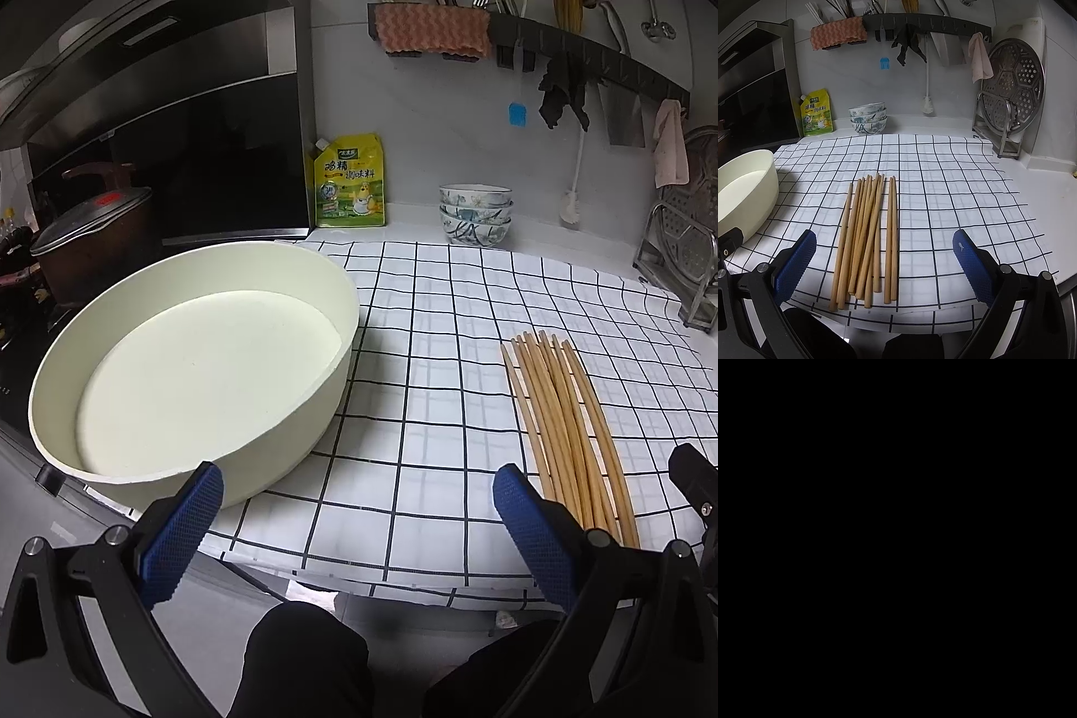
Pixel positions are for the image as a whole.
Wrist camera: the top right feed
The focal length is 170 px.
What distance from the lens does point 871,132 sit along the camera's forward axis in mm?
496

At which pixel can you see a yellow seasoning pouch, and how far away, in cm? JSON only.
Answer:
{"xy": [816, 113], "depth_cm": 55.8}

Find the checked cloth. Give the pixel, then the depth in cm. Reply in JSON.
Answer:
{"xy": [952, 199], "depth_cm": 29.4}

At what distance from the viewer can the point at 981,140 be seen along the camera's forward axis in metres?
0.43

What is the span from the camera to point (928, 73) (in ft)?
1.62

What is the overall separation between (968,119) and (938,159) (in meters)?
0.31

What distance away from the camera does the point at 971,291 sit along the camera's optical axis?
0.16 m

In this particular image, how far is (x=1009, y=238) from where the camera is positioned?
0.21 m

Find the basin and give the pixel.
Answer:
[732,196]

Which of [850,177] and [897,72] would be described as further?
[897,72]

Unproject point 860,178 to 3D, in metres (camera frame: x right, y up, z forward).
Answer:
(-0.077, 0.003, 0.346)

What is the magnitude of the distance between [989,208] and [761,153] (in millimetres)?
515

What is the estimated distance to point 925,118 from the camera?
0.59m

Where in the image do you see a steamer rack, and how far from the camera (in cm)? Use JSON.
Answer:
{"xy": [1012, 91], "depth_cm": 34.2}

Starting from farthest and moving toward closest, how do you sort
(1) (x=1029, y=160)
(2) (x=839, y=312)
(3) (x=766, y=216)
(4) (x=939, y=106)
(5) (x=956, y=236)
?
1. (4) (x=939, y=106)
2. (1) (x=1029, y=160)
3. (3) (x=766, y=216)
4. (2) (x=839, y=312)
5. (5) (x=956, y=236)

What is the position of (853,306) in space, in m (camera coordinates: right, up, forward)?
(-0.047, -0.143, 0.147)

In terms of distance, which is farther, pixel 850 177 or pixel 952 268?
pixel 850 177

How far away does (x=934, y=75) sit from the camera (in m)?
0.50

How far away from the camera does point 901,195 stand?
11.97 inches

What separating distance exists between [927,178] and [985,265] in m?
0.28

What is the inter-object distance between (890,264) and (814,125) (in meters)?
0.58
